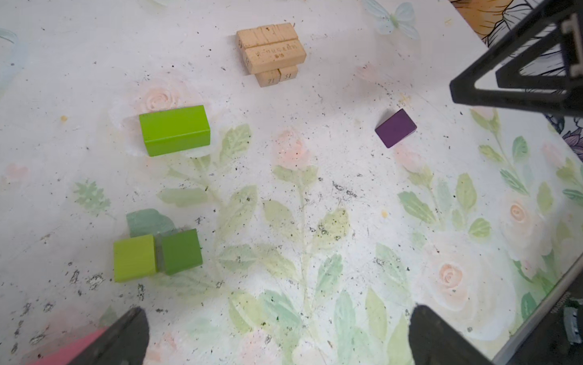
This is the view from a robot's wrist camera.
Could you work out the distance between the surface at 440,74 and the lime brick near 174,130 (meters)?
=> 0.409 meters.
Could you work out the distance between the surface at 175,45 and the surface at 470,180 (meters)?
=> 0.412 meters.
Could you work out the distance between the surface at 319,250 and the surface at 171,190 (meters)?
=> 0.157 meters.
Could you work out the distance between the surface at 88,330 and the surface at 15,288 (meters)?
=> 0.063 meters.
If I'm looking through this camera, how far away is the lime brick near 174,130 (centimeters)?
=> 24.8 centimeters.
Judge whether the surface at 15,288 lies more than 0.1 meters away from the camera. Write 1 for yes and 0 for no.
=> 1
